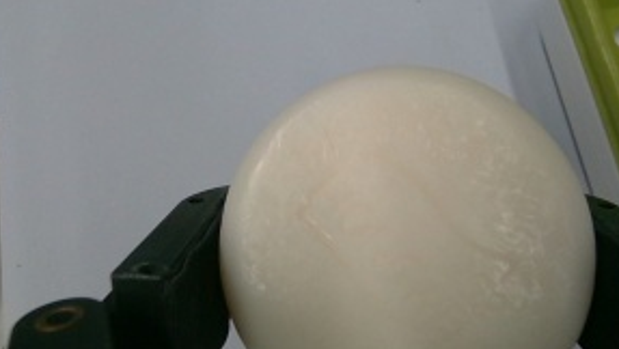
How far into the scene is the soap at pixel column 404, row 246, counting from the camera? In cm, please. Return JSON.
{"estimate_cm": 7.1}
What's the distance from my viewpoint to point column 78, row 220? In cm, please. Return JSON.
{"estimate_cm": 17.9}
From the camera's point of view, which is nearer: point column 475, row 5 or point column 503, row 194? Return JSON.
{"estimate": "point column 503, row 194"}
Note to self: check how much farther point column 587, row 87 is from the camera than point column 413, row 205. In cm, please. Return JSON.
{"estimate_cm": 7.1}
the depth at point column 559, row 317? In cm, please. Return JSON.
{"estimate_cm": 6.9}
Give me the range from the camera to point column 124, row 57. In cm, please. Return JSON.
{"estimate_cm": 19.3}
